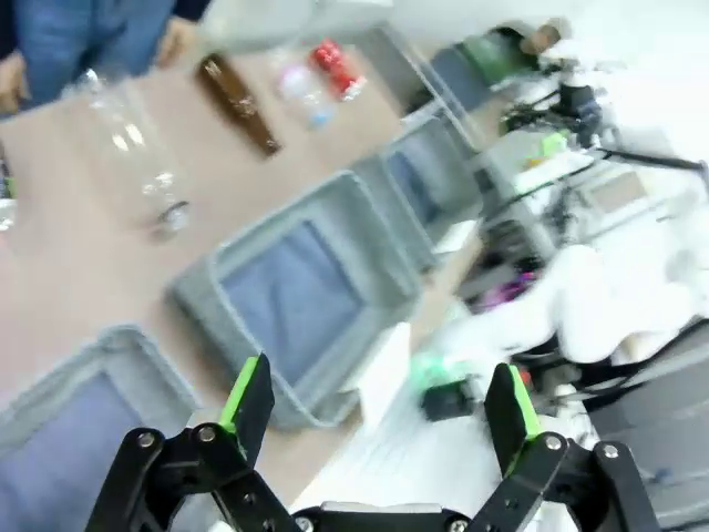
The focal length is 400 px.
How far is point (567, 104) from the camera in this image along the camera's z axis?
0.514 metres

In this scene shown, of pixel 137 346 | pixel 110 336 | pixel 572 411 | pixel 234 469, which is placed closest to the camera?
pixel 234 469

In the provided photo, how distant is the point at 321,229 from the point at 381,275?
11.3 cm

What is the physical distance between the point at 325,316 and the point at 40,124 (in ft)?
1.566

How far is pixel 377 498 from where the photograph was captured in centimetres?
67.1

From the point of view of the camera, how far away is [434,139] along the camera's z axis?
0.815 metres

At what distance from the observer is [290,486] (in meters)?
0.444

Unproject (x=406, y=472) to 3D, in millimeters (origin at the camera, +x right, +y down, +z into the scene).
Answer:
(106, 410, 749)

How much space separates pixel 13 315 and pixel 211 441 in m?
0.365

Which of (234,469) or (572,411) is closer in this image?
(234,469)

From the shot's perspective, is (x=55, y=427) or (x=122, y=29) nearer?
(x=55, y=427)

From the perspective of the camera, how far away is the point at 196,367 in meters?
0.424

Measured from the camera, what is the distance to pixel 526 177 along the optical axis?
1.626 metres

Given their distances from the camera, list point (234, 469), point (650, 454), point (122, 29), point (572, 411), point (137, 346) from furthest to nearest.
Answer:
point (650, 454) → point (572, 411) → point (122, 29) → point (137, 346) → point (234, 469)

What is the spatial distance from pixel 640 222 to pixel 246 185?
1.946 meters

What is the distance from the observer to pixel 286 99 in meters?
0.688

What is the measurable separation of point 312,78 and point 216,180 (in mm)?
376

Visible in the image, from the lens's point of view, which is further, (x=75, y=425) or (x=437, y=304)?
(x=437, y=304)

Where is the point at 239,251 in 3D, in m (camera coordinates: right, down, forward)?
(-0.144, -0.026, 0.491)

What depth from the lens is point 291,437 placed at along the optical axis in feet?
1.555

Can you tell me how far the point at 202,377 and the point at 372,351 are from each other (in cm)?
22.3

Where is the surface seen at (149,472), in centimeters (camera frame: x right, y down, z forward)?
(-5.4, 5.2, 8.6)

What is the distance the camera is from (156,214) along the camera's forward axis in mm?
453
